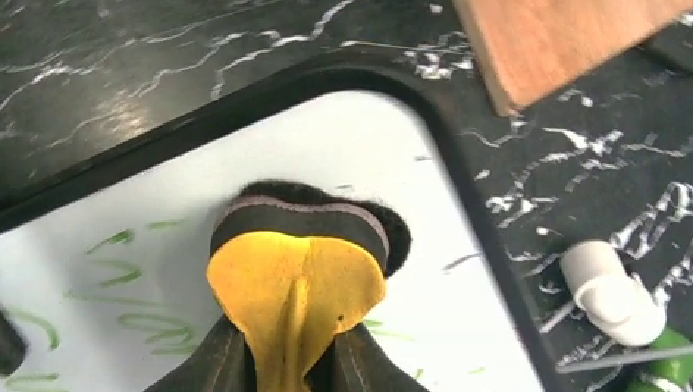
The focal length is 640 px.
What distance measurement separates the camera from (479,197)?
13.5 centimetres

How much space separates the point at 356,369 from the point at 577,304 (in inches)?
13.29

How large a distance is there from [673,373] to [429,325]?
35.1cm

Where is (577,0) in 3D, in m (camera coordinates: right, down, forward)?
(0.142, -0.120, 0.413)

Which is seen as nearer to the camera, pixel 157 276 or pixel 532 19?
pixel 157 276

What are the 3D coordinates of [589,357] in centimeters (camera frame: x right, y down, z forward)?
(16.5, 11.1, 44.1)

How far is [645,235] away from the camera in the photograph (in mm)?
461

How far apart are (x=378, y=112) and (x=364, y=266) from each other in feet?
0.095

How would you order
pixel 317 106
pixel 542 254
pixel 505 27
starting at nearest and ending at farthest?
pixel 317 106, pixel 505 27, pixel 542 254

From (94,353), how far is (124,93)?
173 mm

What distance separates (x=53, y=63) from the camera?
0.963 feet

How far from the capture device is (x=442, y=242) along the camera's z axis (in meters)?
0.142

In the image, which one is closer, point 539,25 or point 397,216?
point 397,216

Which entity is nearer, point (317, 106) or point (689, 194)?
point (317, 106)

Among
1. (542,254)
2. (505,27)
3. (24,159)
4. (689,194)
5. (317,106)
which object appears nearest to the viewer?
(317,106)

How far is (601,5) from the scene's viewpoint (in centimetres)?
42.0

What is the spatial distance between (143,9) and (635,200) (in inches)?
13.57

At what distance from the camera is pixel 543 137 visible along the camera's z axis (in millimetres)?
420

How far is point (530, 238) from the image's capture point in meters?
0.417

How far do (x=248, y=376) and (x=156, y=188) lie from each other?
0.143 ft

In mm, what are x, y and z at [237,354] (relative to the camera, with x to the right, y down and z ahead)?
(-20, 29, 112)

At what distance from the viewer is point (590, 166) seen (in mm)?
437

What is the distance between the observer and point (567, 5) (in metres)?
0.409
